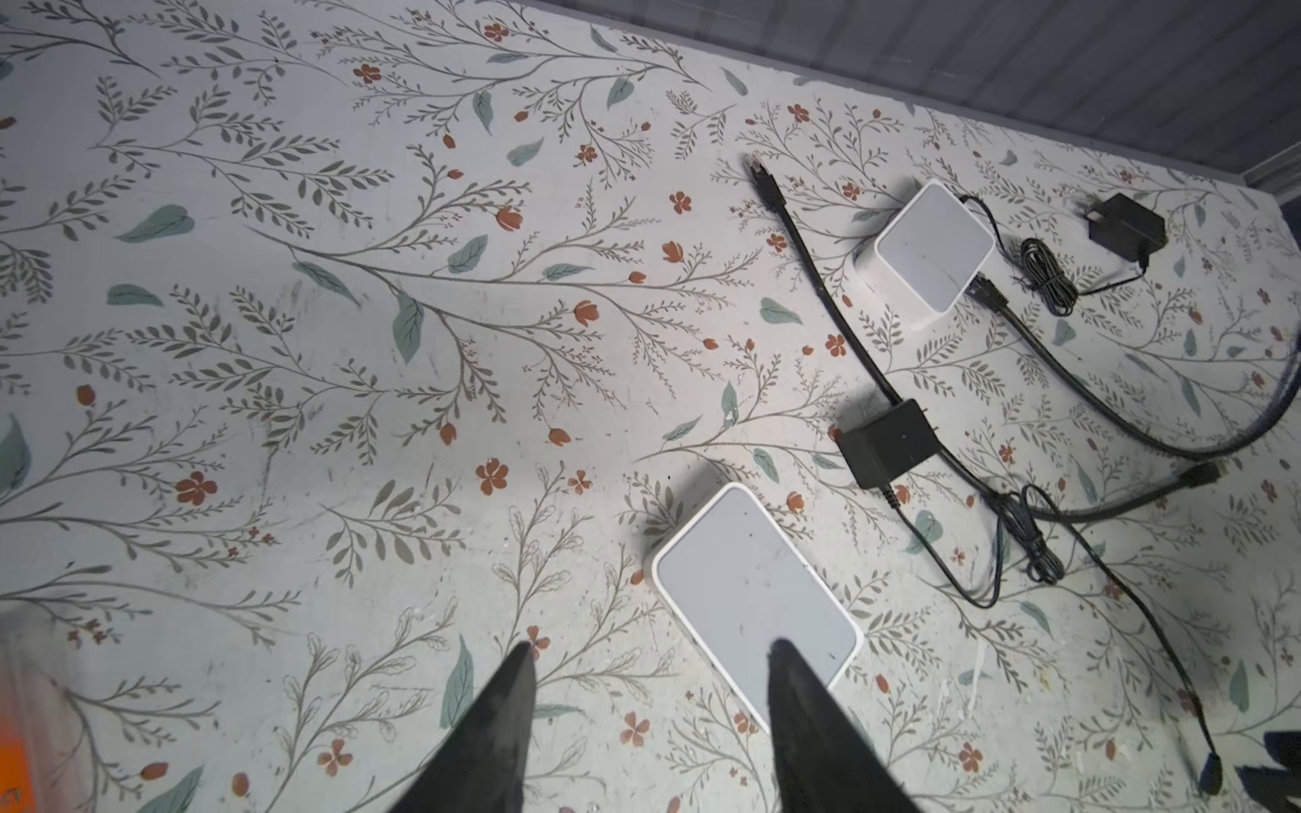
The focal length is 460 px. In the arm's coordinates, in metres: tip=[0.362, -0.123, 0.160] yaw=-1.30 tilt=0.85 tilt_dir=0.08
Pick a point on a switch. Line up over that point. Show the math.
Switch: pixel (756, 605)
Spot straight below the gripper: (582, 624)
Error right in the picture ≈ 0.085 m
Error up in the picture ≈ 0.008 m
Picture right, in the arm's axes = (cos(yaw), sin(yaw)) = (cos(-1.30), sin(-1.30)) = (0.267, -0.964)
Picture up, in the arm's axes = (-sin(yaw), cos(yaw)) = (0.964, 0.267)
Move = error right × picture right + error up × picture up = 0.085 × (0.267, -0.964) + 0.008 × (0.964, 0.267) = (0.030, -0.080) m
Goal = tip + move = (0.362, -0.123) + (0.030, -0.080) = (0.392, -0.203) m
Length of the move = √(0.030² + (-0.080)²) = 0.085 m
Lined up before the move (within 0.02 m)? 0.085 ≥ 0.02, so no
